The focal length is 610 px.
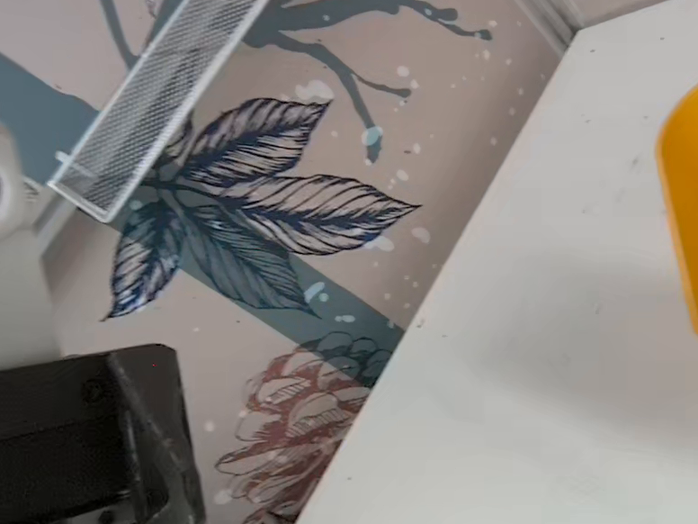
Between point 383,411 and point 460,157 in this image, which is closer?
point 383,411

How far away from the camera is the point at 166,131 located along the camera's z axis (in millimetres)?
644

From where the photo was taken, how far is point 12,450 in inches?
8.39

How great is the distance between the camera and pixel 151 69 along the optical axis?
25.74 inches

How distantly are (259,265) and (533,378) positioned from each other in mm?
369

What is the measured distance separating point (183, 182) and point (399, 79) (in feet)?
0.928

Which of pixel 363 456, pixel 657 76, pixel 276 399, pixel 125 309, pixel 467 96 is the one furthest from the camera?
pixel 467 96

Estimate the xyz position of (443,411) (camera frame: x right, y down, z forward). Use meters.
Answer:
(0.095, 0.137, 0.578)

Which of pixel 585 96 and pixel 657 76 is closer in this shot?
pixel 657 76

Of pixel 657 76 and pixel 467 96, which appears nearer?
pixel 657 76

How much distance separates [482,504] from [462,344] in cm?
18.1

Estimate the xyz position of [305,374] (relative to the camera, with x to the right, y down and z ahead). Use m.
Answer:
(-0.047, 0.133, 0.773)

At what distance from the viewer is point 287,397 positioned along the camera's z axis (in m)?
0.767

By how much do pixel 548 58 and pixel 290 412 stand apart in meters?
0.576

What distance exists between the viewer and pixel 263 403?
29.90 inches

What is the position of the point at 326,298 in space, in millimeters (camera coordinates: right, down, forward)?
(-21, 45, 774)

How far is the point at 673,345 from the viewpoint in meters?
0.390

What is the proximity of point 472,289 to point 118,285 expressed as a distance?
0.373 meters

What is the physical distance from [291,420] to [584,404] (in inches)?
16.80

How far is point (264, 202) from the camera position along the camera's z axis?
0.745 metres

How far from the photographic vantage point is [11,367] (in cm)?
21.9

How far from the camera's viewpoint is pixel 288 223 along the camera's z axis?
75.5 cm

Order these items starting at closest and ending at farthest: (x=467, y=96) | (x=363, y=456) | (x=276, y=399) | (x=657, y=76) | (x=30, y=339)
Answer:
(x=30, y=339), (x=657, y=76), (x=363, y=456), (x=276, y=399), (x=467, y=96)
